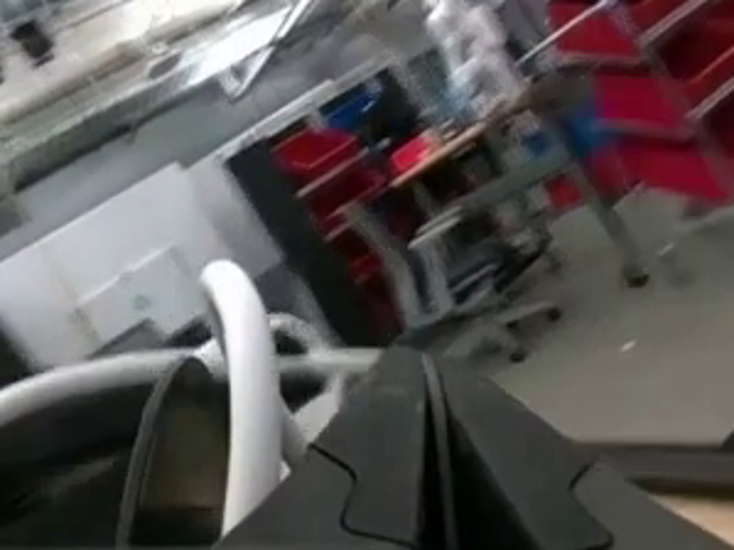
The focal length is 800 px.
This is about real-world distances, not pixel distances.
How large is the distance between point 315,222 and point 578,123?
5.956 feet

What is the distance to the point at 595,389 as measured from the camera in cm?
278.4

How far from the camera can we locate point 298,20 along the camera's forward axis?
5.291m

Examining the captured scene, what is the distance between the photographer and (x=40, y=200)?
479.9cm

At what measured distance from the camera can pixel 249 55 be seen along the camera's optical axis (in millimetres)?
5319

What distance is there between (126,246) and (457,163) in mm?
2086

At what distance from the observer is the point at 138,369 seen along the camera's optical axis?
153 mm

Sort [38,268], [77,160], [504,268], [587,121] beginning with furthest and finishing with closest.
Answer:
[77,160] > [38,268] > [504,268] > [587,121]

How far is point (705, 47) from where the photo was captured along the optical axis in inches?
119.13

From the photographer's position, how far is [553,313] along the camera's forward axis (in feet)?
12.524

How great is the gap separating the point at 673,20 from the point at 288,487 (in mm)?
3177

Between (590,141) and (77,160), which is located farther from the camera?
(77,160)

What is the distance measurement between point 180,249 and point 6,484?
4.853m

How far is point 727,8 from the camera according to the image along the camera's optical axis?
10.424 feet

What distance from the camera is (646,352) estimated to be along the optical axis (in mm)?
2793

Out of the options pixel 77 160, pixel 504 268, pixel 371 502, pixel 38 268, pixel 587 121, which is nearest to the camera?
pixel 371 502

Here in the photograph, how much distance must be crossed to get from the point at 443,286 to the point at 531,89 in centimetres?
99.3

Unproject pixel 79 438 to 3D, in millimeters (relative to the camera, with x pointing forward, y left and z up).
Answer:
(154, 56, -32)

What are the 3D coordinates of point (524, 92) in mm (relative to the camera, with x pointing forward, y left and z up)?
(3357, -664, 778)

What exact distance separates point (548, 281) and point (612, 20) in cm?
178.5

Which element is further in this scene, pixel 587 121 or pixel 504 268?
pixel 504 268

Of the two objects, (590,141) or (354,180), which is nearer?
(590,141)

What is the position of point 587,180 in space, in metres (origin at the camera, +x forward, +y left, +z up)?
(3.397, -0.942, 0.406)
